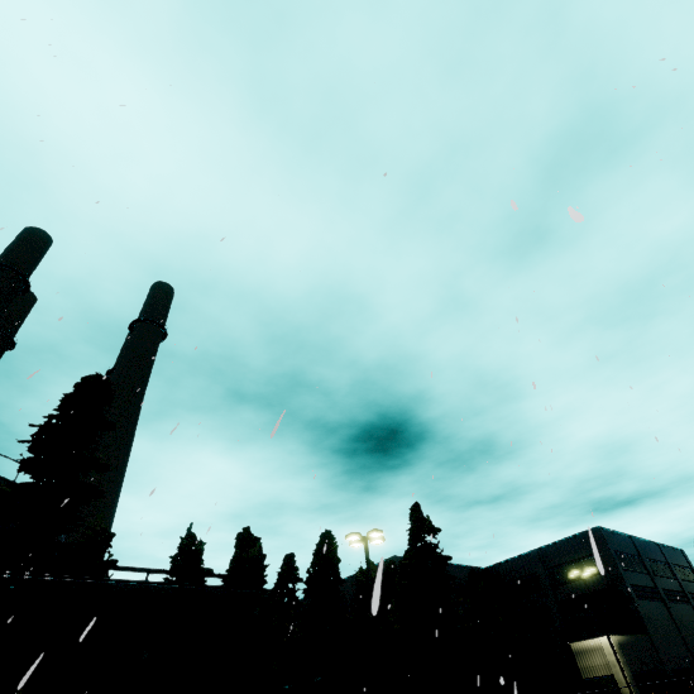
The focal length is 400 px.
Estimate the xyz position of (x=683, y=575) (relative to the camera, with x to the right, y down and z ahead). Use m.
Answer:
(43.58, 29.61, 50.11)

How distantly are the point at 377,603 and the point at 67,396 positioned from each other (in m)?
24.2

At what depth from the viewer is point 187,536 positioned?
4153cm

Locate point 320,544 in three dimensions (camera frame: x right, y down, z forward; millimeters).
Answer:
(-2381, 18285, 37213)

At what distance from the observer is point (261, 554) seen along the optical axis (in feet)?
123

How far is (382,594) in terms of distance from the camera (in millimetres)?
34065

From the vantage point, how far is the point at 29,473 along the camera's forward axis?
1906 cm

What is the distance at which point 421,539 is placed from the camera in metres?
30.5

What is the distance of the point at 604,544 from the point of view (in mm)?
41856

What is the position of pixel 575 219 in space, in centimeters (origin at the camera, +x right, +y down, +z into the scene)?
(76, -42, 132)

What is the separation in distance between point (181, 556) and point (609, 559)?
143 ft

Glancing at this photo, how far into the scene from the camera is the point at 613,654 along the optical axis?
101 feet

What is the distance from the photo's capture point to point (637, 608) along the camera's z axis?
1485 inches

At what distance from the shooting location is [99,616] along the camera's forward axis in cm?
848
